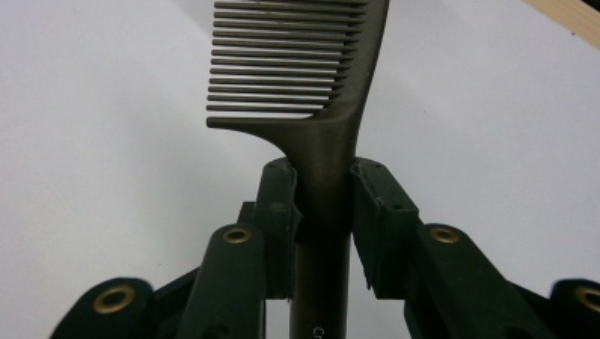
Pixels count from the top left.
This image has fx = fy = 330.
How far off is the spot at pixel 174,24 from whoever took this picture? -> 24.0 cm
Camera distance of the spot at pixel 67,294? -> 16.5 cm
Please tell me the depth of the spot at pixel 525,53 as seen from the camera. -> 26.7 cm
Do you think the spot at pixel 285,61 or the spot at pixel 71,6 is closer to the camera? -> the spot at pixel 285,61
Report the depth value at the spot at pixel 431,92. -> 24.1 cm
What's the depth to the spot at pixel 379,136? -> 22.2 cm
